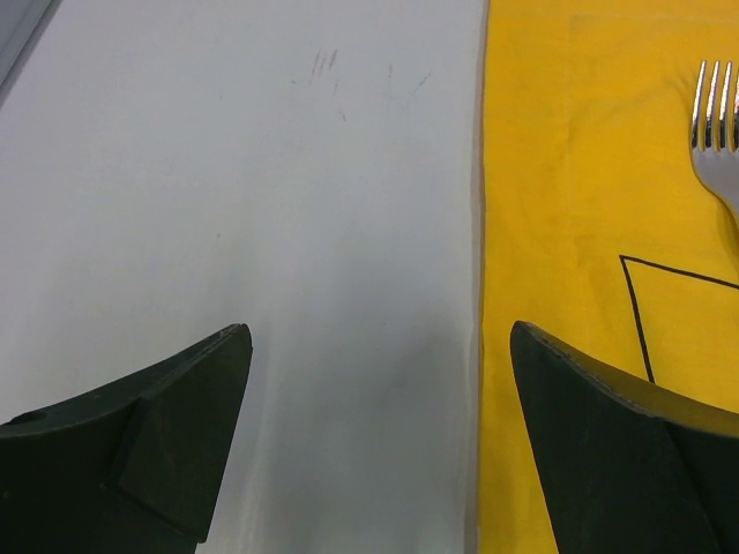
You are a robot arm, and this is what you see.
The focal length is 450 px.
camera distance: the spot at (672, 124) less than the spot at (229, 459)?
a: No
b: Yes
a

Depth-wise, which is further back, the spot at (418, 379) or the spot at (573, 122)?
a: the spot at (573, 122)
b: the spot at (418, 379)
a

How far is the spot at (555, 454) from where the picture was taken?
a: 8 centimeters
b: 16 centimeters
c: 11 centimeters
c

